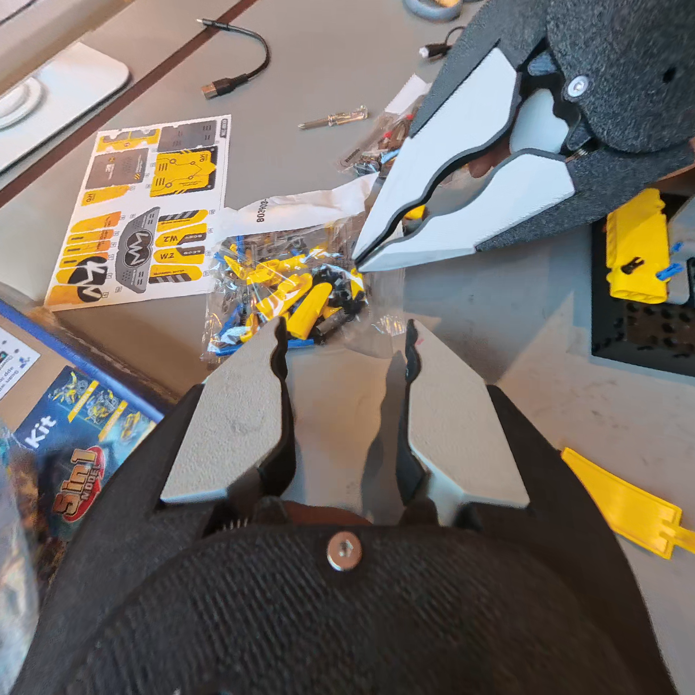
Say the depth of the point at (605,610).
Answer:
approx. 4.6cm
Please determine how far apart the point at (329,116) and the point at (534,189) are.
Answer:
approx. 21.2cm
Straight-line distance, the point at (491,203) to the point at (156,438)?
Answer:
approx. 15.2cm
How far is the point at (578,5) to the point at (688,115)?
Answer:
approx. 5.1cm
